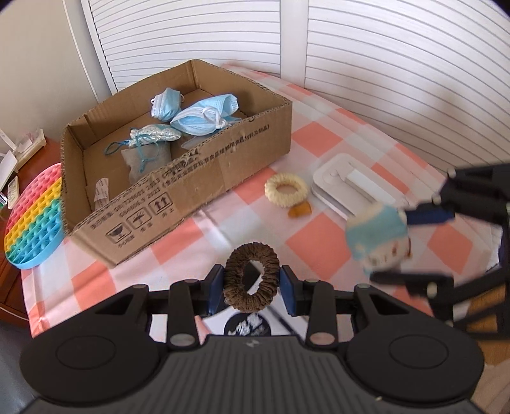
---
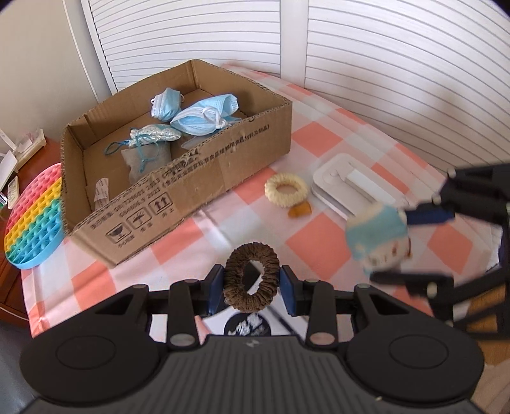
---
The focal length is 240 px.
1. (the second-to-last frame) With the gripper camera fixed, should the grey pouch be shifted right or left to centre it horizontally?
right
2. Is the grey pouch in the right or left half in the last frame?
left
